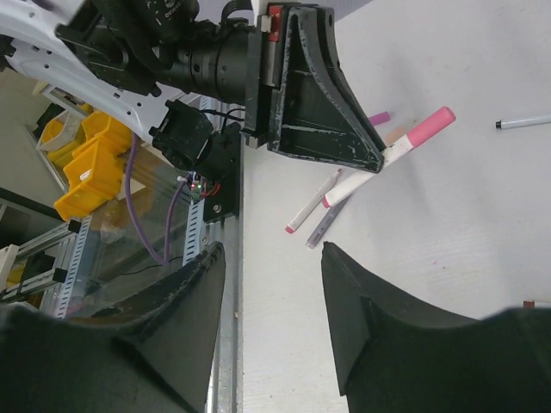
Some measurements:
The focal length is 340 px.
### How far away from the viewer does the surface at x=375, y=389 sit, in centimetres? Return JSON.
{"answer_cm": 7.2}

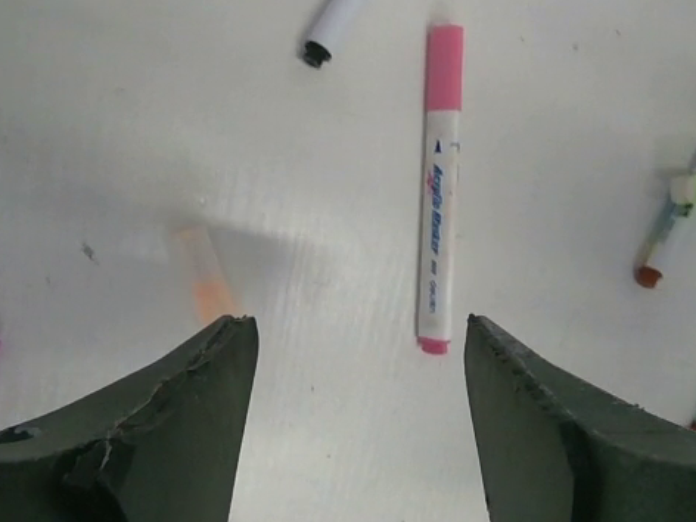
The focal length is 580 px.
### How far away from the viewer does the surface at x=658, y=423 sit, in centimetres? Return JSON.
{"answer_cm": 8.0}

